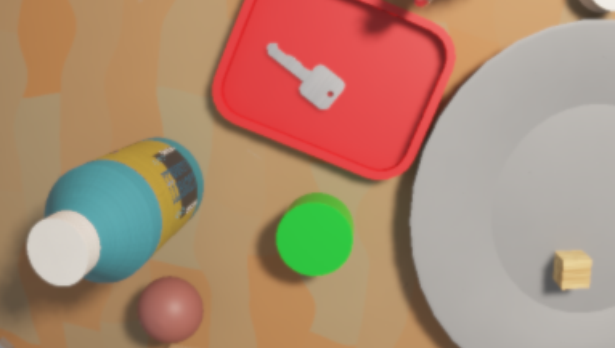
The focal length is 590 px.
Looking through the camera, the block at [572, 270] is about 13.2 inches away.
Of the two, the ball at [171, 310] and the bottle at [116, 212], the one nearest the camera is the bottle.
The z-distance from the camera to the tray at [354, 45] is 13.4 inches.
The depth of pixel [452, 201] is 13.5 inches.
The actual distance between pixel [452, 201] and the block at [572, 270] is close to 3.4 inches.
